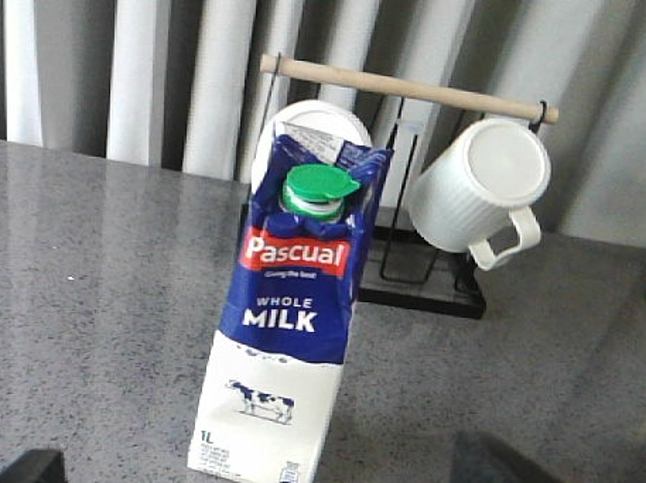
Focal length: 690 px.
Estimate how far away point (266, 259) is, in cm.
32.5
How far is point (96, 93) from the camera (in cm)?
75.3
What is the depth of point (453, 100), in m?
0.568
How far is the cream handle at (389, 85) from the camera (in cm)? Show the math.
Physical size ≈ 24.7 cm
Endpoints: (260, 62), (558, 117)
Size in the image = √((558 - 260)² + (117 - 62)²) = 303 px
Distance = focal length · physical size / size in the image = 690 · 24.7 / 303 = 56.2 cm
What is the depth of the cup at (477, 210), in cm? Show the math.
Physical size ≈ 11.6 cm
Endpoints: (440, 248), (542, 146)
Size in the image = √((542 - 440)² + (248 - 146)²) = 144 px
Distance = focal length · physical size / size in the image = 690 · 11.6 / 144 = 55.6 cm
